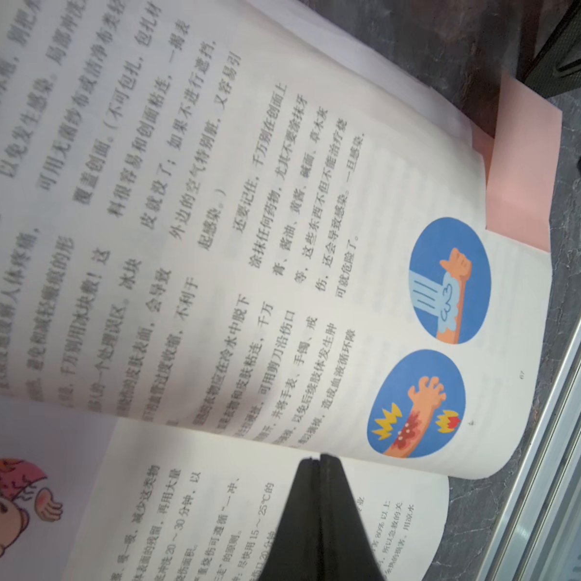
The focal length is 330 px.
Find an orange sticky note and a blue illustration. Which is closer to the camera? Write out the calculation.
Orange sticky note: pixel (528, 136), depth ≈ 16.9 cm
Blue illustration: pixel (418, 408), depth ≈ 14.2 cm
Comparison: 14.2 < 16.9
Answer: blue illustration
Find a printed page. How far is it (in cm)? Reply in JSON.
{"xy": [173, 231], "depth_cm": 10.3}
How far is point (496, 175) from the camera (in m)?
0.16
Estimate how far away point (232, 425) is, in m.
0.12
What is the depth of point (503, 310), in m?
0.16
